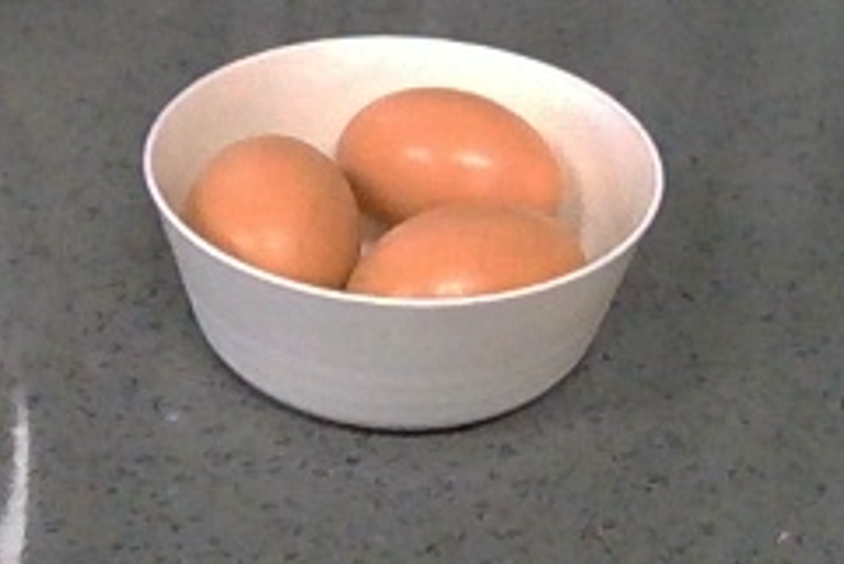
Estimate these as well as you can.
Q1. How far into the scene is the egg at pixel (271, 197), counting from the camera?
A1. ~315 millimetres

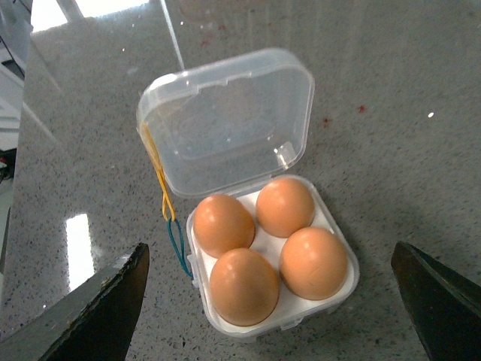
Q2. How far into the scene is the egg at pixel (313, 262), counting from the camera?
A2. ~173 millimetres

